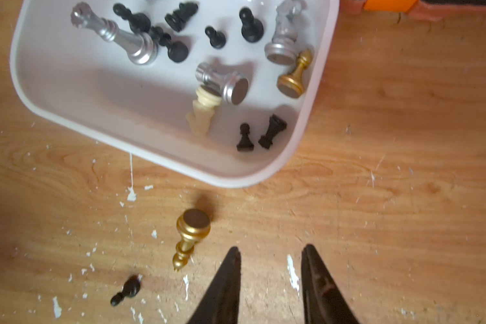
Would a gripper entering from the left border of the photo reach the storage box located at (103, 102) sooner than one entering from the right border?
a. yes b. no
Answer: a. yes
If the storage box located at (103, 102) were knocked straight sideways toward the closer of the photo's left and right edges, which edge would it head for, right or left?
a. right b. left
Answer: b. left
